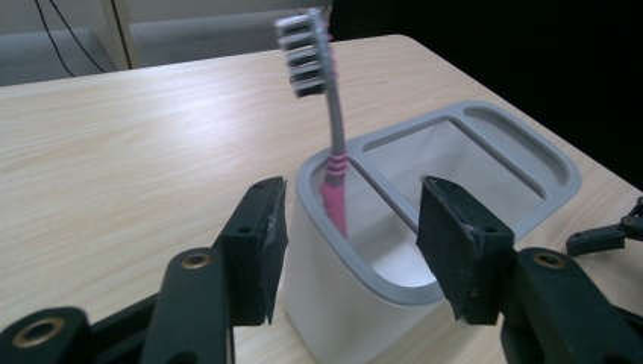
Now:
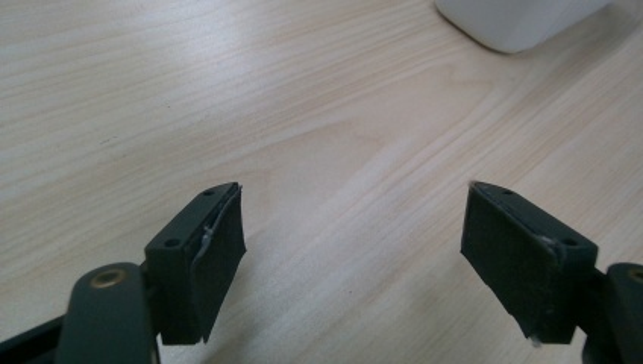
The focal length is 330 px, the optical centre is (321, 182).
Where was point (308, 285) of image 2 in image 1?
out of view
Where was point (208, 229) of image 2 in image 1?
on the gripper
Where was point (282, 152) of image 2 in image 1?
out of view
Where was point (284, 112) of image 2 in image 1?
out of view
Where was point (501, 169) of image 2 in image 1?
out of view
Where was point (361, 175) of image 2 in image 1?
out of view
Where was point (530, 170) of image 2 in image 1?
out of view
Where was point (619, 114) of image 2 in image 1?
out of view
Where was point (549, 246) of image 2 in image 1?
on the gripper
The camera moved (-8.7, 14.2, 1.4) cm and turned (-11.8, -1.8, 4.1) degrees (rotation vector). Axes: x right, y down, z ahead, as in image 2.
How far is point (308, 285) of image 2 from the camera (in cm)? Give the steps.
Match in image 1: out of view, so can't triangulate
Estimated depth: about 11.6 cm
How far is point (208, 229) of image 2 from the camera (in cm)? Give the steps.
Match in image 1: it moves with the camera, so can't triangulate
Estimated depth: about 7.5 cm
